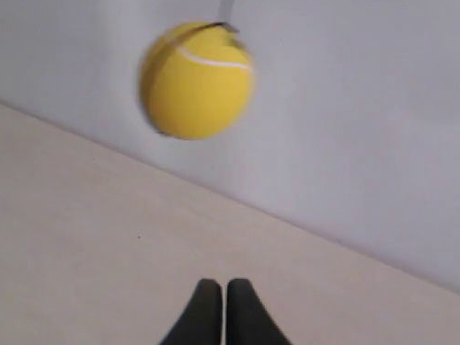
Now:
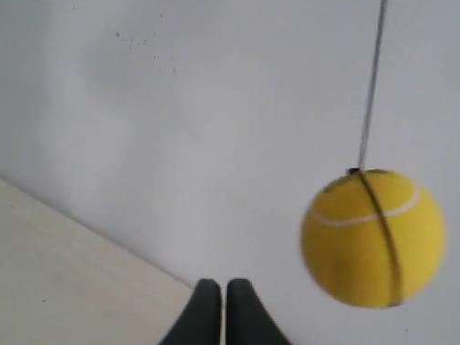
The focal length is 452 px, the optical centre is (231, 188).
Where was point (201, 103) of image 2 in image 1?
[263, 24]
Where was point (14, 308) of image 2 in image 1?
[112, 246]
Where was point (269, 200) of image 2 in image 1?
[345, 115]
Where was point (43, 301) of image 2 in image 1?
[137, 238]
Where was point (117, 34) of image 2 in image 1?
out of view
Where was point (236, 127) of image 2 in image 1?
[304, 43]
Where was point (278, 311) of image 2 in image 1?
[365, 230]
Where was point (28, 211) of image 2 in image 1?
[109, 162]
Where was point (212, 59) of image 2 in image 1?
out of view
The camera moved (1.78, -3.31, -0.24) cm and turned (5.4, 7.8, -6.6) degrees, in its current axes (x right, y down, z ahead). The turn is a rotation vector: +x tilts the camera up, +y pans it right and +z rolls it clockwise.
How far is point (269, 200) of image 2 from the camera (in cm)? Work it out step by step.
Match in image 1: (345, 115)
Lens distortion: small
With the camera's turn undone = (345, 115) rotated by (-5.4, -7.8, 6.6) degrees = (286, 169)
Parallax in y = 169 - 200 = -31 px
Pixels from centre = 169 - 188 = -19 px
Depth = (focal length * move down - pixels from centre * move ahead) / parallax = (452 * (-3.31) - (-19) * (-0.24)) / (-31) = (-1496.12 - 4.56) / (-31) = -1500.68 / (-31) = 48.4 cm
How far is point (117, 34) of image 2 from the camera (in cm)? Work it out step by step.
Match in image 1: out of view, so can't triangulate
Depth by eye ≈ 53.5 cm
